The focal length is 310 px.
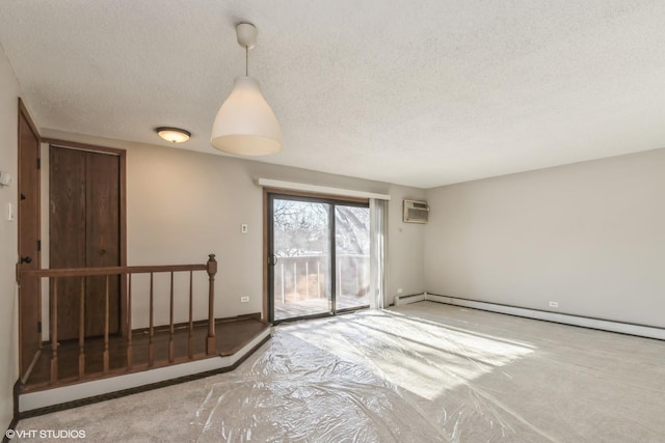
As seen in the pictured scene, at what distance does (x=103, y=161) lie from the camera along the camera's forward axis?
11.5 ft

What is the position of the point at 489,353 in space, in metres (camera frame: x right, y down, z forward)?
(1.74, 1.46, 3.42)

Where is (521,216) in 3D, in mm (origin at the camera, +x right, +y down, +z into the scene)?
(3113, -86, 5109)

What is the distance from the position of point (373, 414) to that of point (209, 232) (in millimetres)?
2947

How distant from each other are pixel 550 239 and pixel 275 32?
4.94 meters

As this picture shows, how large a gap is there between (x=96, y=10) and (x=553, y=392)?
4021mm

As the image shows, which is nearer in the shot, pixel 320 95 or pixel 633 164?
pixel 320 95

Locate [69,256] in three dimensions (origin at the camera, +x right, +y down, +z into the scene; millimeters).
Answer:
(-2812, 377, 3305)

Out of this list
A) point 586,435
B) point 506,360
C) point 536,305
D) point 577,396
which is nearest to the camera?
point 586,435

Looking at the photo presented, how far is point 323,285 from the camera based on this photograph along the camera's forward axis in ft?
16.8

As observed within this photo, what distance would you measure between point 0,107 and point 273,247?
3.13m

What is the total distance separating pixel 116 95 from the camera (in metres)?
2.51

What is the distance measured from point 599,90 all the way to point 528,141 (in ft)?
3.99

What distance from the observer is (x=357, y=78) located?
2229mm

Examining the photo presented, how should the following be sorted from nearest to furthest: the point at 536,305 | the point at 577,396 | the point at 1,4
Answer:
the point at 1,4, the point at 577,396, the point at 536,305

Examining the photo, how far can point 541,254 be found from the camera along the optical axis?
486 cm

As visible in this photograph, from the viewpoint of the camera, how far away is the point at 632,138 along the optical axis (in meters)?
3.49

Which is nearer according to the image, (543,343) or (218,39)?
(218,39)

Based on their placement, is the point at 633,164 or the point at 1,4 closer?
the point at 1,4

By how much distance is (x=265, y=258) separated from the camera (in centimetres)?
450

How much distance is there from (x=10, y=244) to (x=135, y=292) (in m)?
1.58

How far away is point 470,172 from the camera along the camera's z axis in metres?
5.16

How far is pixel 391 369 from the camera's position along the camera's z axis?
9.82 feet
